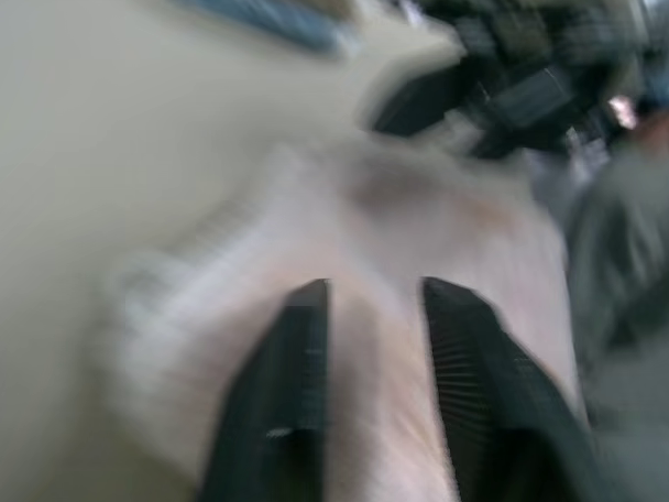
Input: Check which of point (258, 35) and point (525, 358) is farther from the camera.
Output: Point (258, 35)
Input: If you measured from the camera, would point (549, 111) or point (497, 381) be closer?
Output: Point (497, 381)
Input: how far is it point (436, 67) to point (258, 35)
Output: 26.9 centimeters
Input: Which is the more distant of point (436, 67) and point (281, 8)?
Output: Point (281, 8)
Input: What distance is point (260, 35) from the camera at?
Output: 39.1 centimeters
